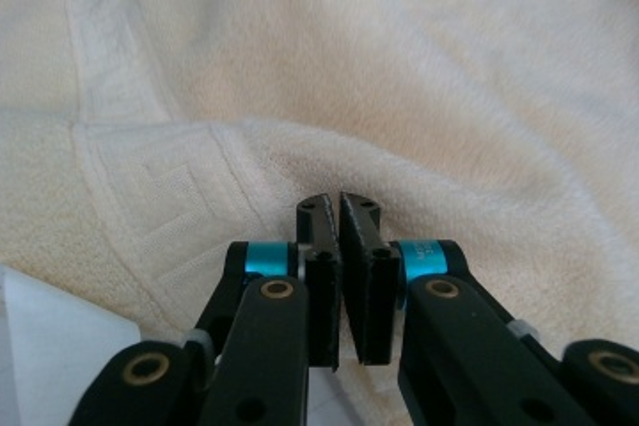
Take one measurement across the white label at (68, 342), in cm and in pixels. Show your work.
Physical size ≈ 4.1 cm
Endpoints: (10, 350), (141, 334)
Apparent size = √((141 − 10)² + (350 − 334)²) = 132 px
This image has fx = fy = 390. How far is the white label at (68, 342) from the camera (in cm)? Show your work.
Depth = focal length × physical size / apparent size = 390 × 4.1 / 132 = 12.1 cm
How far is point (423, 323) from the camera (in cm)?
6.9
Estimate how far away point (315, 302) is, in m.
0.083
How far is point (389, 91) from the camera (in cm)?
17.5
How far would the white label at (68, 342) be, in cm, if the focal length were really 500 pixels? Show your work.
Depth = focal length × physical size / apparent size = 500 × 4.1 / 132 = 15.5 cm
